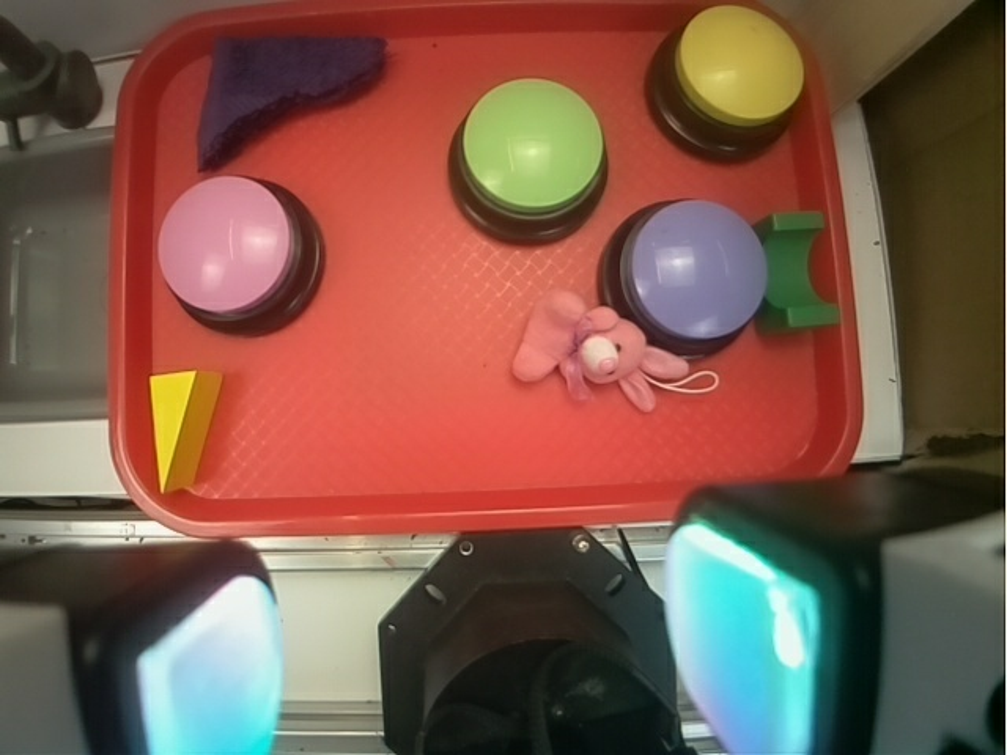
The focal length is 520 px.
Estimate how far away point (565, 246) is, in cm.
29.1
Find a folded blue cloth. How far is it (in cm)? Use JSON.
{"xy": [277, 87], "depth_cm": 28.5}
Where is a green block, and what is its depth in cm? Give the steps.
Position in the image: (793, 268)
Endpoints: (783, 213), (799, 328)
Apparent size = √((799 − 783)² + (328 − 213)²) = 116 px
Physical size ≈ 6.1 cm
Distance from the camera = focal length × physical size / apparent size = 520 × 6.1 / 116 = 27.3 cm
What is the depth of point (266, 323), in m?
0.277
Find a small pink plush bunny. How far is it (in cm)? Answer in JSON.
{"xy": [593, 351], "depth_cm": 25.4}
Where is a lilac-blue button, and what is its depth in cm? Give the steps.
Position in the image: (691, 271)
Endpoints: (631, 218), (746, 324)
Apparent size = √((746 − 631)² + (324 − 218)²) = 156 px
Physical size ≈ 7.9 cm
Distance from the camera = focal length × physical size / apparent size = 520 × 7.9 / 156 = 26.3 cm
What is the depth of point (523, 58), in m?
0.299
